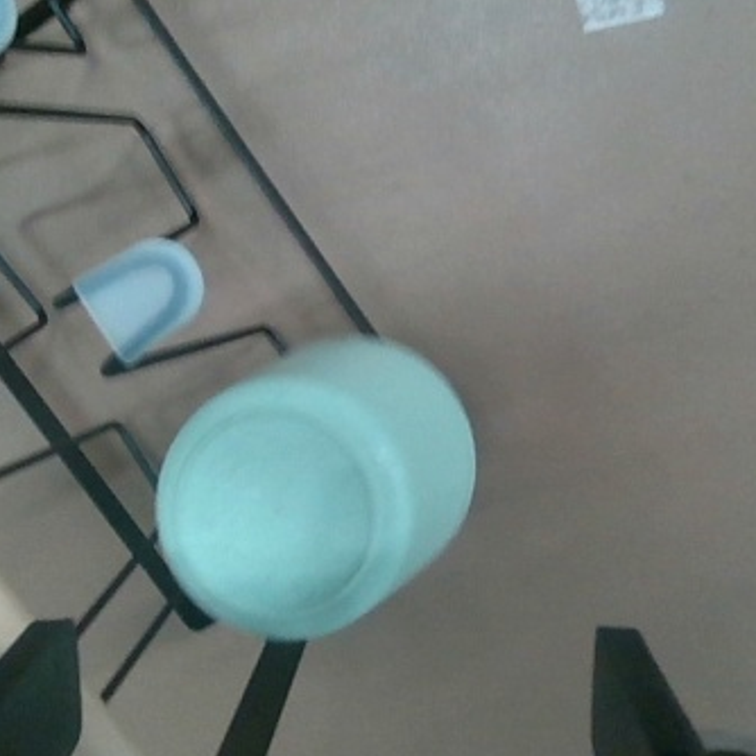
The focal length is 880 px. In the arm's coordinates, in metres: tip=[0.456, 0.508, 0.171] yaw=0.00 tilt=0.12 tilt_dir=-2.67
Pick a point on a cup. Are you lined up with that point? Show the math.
Cup: pixel (315, 485)
Going straight down, the gripper lands at: (380, 527)
Gap right in the image: about -0.017 m
Gap up in the image: about 0.009 m
Image right, in the arm's axes = (cos(yaw), sin(yaw)) = (cos(0.00), sin(0.00)) = (1.000, 0.000)
Image up, in the arm's axes = (-sin(yaw), cos(yaw)) = (0.000, 1.000)
Move = gap right * image right + gap up * image up = -0.017 * (1.000, 0.000) + 0.009 * (0.000, 1.000) = (-0.017, 0.009) m
Target = tip + move = (0.456, 0.508) + (-0.017, 0.009) = (0.439, 0.517) m
Distance to move = sqrt((-0.017)^2 + 0.009^2) = 0.019 m
Lined up (within 0.02 m)? 0.019 < 0.02, so yes
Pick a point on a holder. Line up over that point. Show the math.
Holder: pixel (21, 379)
Going straight down, the gripper lands at: (380, 527)
Gap right in the image: about -0.155 m
Gap up in the image: about 0.011 m
Image right, in the arm's axes = (cos(yaw), sin(yaw)) = (cos(0.00), sin(0.00)) = (1.000, 0.000)
Image up, in the arm's axes = (-sin(yaw), cos(yaw)) = (0.000, 1.000)
Move = gap right * image right + gap up * image up = -0.155 * (1.000, 0.000) + 0.011 * (0.000, 1.000) = (-0.155, 0.011) m
Target = tip + move = (0.456, 0.508) + (-0.155, 0.011) = (0.301, 0.519) m
Distance to move = sqrt((-0.155)^2 + 0.011^2) = 0.155 m
Lined up to begin with (within 0.02 m)? 0.155 >= 0.02, so no
